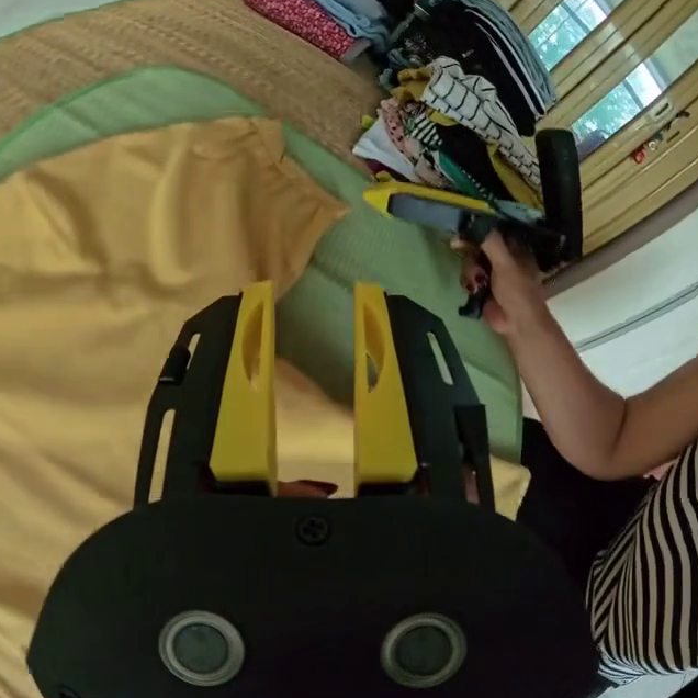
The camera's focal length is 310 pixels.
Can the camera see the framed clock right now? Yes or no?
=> No
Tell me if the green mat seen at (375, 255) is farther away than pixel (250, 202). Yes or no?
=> Yes
